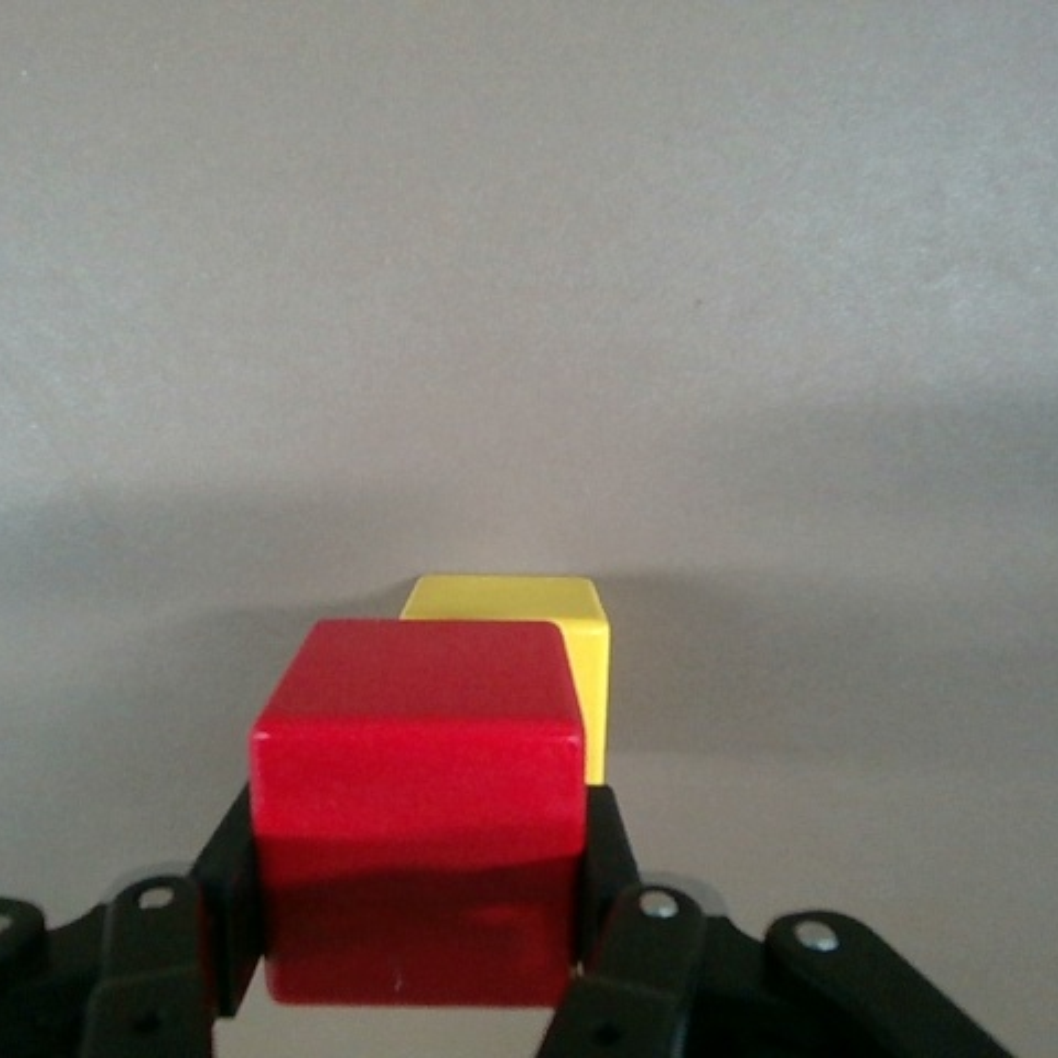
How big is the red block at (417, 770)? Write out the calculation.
True size ≈ 6.6 cm
Endpoints: (417, 622), (417, 1003)
Size in the image = 1003 - 622 = 381 px
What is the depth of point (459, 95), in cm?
23.0
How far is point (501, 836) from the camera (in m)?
0.129
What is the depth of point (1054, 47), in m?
0.219
